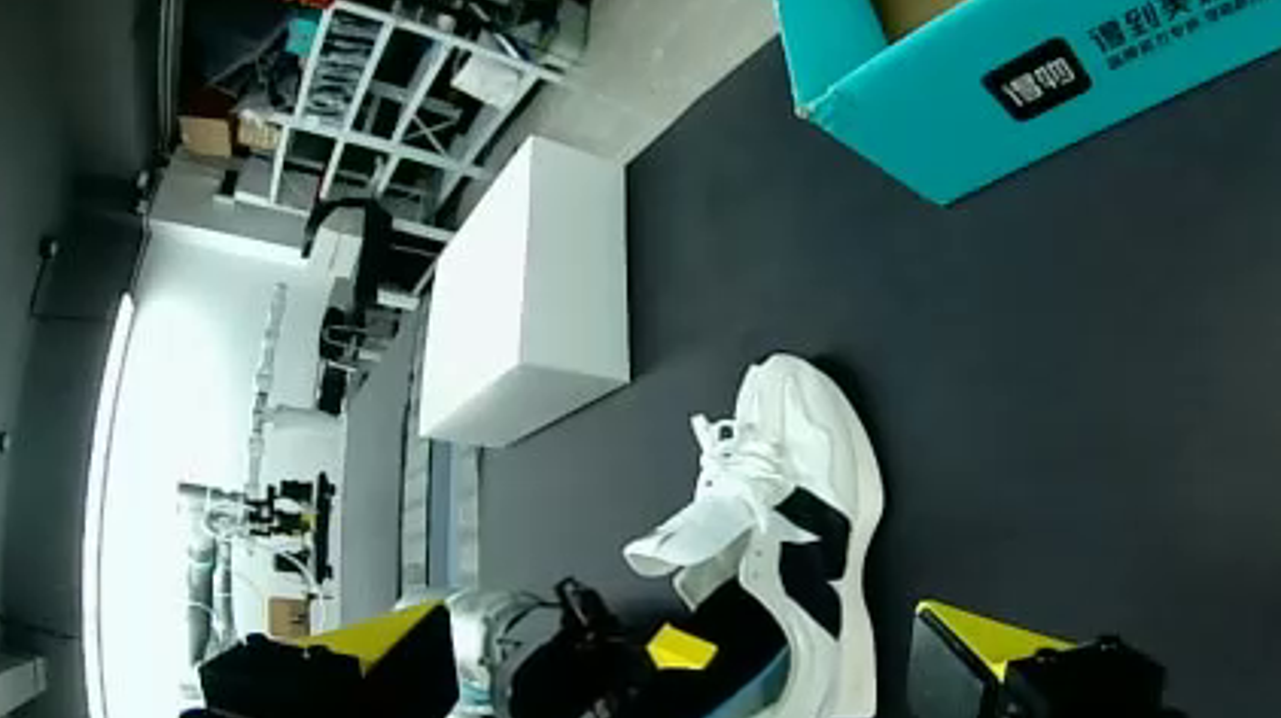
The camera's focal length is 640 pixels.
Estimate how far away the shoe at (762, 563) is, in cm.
44.8
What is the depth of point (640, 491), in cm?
68.0
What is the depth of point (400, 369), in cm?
178.0
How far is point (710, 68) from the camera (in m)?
2.112
